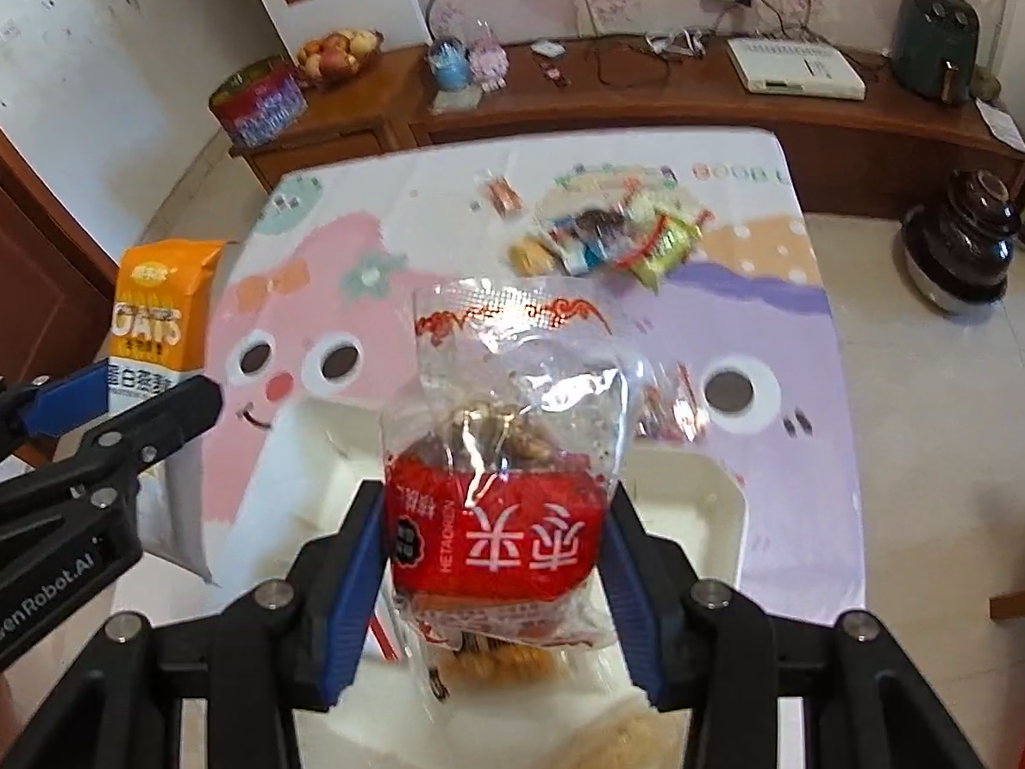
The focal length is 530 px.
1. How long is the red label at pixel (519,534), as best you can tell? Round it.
4 centimetres
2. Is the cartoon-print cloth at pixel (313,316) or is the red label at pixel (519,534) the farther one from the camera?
The cartoon-print cloth
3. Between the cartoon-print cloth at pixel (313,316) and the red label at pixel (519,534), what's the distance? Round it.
48 centimetres
